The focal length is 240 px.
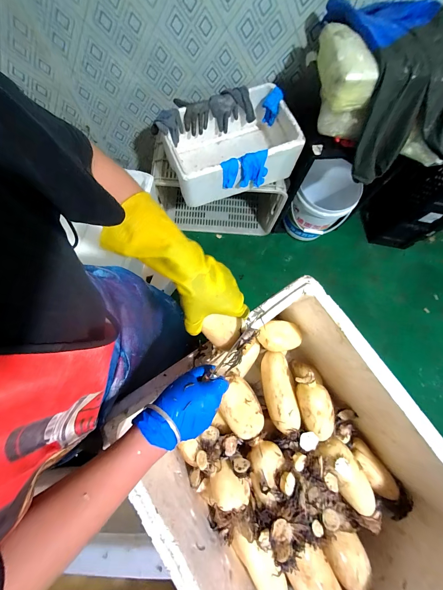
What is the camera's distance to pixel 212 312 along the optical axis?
13.46 inches

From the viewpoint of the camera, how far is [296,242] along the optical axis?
1349 millimetres

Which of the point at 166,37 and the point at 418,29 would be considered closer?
the point at 418,29

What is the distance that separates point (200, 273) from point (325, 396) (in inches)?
15.08

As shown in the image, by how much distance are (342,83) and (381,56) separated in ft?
0.442

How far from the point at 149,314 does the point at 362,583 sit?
0.608m

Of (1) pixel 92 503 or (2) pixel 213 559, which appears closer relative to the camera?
(1) pixel 92 503

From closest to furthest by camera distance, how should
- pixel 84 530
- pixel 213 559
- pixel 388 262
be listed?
pixel 84 530
pixel 213 559
pixel 388 262

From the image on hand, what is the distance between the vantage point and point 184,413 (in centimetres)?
30.9

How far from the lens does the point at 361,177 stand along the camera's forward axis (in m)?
0.864

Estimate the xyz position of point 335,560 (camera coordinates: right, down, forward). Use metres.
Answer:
(0.204, 0.476, 0.438)

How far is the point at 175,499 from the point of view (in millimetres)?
413

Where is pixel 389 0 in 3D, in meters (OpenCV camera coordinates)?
(0.471, -0.827, 0.684)

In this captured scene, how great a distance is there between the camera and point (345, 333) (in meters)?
0.410

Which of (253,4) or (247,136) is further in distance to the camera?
(247,136)

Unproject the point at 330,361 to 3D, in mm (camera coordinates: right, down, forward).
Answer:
(229, 139, 512)

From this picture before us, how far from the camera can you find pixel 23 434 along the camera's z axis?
17.6 cm

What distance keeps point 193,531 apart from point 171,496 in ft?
0.216

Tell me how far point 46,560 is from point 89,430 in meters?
0.108

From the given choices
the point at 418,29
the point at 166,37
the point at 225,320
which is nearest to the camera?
the point at 225,320

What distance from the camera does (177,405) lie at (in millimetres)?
310

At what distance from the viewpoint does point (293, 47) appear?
0.792m

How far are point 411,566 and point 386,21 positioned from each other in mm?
1244
